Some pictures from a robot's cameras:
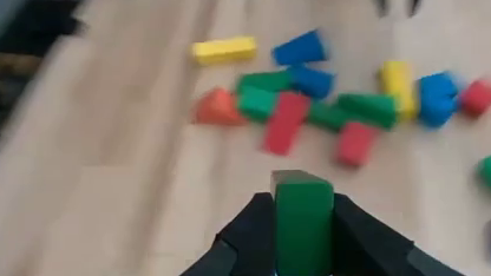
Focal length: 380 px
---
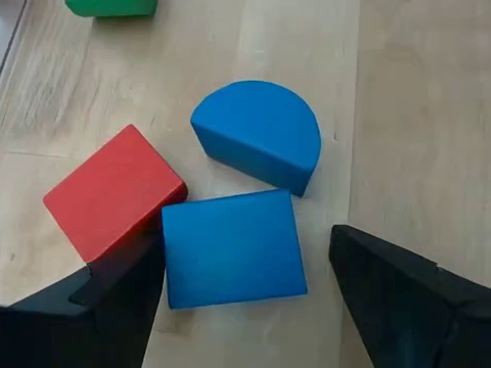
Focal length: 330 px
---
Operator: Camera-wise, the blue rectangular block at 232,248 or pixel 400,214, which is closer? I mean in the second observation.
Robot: blue rectangular block at 232,248
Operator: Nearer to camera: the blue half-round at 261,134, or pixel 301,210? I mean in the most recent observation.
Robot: blue half-round at 261,134
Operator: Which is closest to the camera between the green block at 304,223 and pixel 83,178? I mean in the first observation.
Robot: green block at 304,223
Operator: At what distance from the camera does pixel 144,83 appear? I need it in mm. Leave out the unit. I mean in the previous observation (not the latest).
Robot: 446
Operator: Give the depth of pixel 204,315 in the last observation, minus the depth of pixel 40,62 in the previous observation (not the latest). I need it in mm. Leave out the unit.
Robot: -369
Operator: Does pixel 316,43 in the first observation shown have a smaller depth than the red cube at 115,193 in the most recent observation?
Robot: No
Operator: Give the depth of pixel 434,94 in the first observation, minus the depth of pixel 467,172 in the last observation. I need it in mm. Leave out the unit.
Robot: 273
